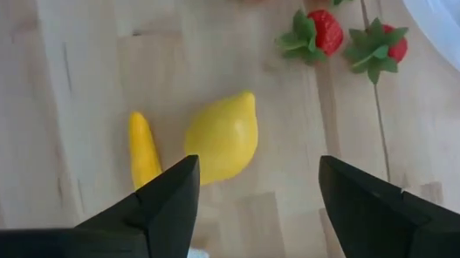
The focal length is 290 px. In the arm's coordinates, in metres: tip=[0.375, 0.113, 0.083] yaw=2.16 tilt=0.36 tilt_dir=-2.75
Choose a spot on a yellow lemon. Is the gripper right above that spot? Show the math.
Yellow lemon: pixel (223, 145)
Where the gripper would land: (251, 150)
Gap right in the image ≈ -0.017 m
Gap up in the image ≈ 0.004 m
Image right, in the arm's axes = (cos(yaw), sin(yaw)) = (cos(2.16), sin(2.16)) = (-0.556, 0.831)
Image up, in the arm's axes = (-sin(yaw), cos(yaw)) = (-0.831, -0.556)
Move = gap right · image right + gap up · image up = -0.017 · (-0.556, 0.831) + 0.004 · (-0.831, -0.556) = (0.006, -0.016) m
New position = tip + move = (0.375, 0.113) + (0.006, -0.016) = (0.381, 0.097) m
Length of the move = √(0.006² + (-0.016)²) = 0.017 m
Lined up (within 0.02 m)? 0.017 < 0.02, so yes
